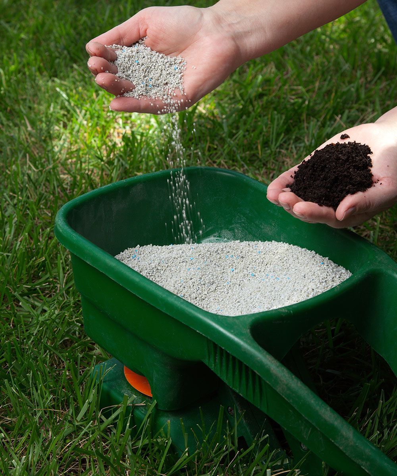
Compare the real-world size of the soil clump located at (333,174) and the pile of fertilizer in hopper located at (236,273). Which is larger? the pile of fertilizer in hopper
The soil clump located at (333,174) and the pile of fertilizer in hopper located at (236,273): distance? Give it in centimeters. about 14.7 cm
